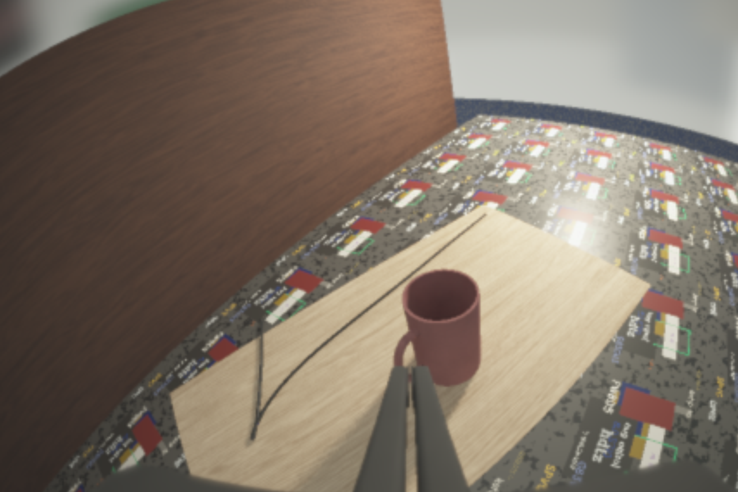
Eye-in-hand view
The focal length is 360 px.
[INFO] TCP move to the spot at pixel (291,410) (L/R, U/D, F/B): left: 14.5 cm; down: 14.3 cm; forward: 23.2 cm
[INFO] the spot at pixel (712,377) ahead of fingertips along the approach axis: 15.6 cm
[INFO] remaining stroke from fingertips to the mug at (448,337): 18.3 cm
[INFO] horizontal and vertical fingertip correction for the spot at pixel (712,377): right: 38.0 cm; down: 9.7 cm
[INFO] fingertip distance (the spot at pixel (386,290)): 39.0 cm
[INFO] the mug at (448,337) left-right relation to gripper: right
